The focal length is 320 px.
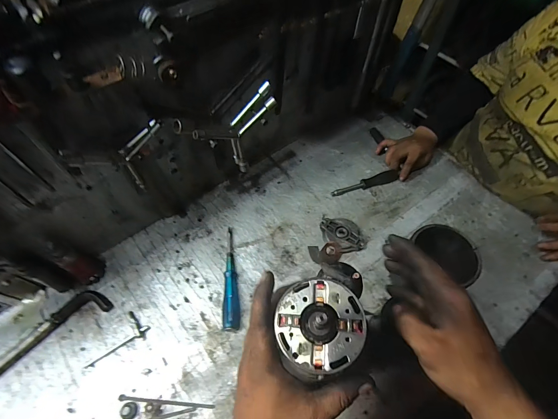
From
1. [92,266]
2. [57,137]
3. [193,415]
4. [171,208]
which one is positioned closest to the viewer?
[57,137]

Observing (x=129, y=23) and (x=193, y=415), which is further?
(x=193, y=415)

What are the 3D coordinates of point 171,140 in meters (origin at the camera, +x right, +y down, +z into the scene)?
(-0.181, -0.118, 0.537)

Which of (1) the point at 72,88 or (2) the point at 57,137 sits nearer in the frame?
(1) the point at 72,88

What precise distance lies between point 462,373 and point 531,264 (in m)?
0.474

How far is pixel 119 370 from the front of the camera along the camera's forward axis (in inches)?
20.44

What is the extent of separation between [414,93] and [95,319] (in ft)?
4.814

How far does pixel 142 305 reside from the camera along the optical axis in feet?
1.876

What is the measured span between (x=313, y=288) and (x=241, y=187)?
18.24 inches

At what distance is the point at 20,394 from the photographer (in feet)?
1.618

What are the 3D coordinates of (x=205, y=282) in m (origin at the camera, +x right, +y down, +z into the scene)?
(-0.139, 0.136, 0.595)

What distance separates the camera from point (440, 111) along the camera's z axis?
4.537 ft

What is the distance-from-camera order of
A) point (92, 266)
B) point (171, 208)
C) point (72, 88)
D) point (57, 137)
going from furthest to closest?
point (171, 208), point (92, 266), point (57, 137), point (72, 88)

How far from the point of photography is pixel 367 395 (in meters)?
0.496

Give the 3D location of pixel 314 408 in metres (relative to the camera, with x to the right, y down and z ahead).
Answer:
(0.031, 0.175, 0.278)

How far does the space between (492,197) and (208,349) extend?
657 mm

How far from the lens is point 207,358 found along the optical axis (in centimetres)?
52.8

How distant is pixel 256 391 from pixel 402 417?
0.332 metres

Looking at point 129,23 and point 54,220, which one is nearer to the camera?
point 129,23

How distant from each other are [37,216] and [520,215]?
886 mm

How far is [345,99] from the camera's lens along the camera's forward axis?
0.746 metres

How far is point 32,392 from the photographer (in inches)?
19.49

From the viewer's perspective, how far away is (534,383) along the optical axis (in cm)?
145.0
